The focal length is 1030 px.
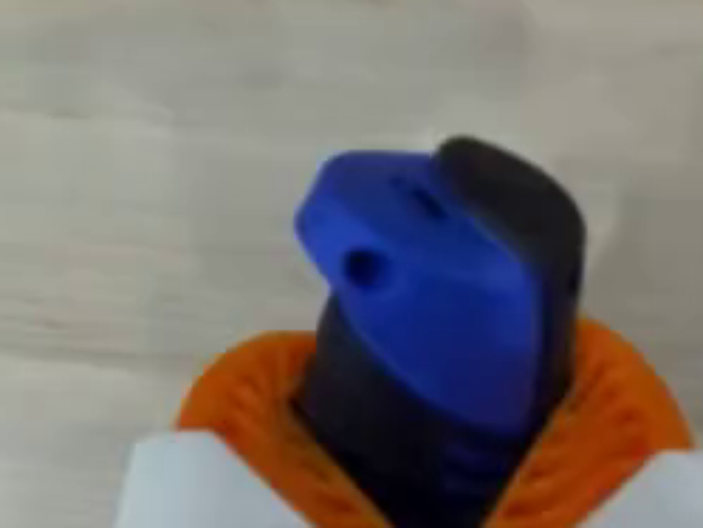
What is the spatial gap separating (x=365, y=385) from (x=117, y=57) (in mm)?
267

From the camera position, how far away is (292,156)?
1.249 ft

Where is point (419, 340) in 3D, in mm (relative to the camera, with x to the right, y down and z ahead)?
(11, 12, 163)

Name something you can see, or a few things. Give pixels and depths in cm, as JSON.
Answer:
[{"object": "screwdriver", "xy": [436, 320], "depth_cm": 16.2}]

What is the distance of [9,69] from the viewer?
0.410 m

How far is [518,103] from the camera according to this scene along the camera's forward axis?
1.184 feet

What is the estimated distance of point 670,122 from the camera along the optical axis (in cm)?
34.8

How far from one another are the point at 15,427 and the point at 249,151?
0.462ft

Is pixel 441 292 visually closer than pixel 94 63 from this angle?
Yes

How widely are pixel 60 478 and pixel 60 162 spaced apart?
121mm

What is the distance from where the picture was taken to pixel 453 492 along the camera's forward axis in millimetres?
166

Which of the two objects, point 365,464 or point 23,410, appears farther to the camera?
point 23,410

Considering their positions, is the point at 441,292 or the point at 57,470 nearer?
the point at 441,292

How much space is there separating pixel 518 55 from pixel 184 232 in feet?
0.453

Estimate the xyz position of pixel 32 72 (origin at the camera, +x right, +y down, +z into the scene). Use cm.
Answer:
(-12.1, -7.3, 40.7)

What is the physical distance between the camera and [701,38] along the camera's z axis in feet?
1.135

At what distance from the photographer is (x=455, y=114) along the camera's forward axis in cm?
36.6

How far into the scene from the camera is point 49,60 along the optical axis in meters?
0.406
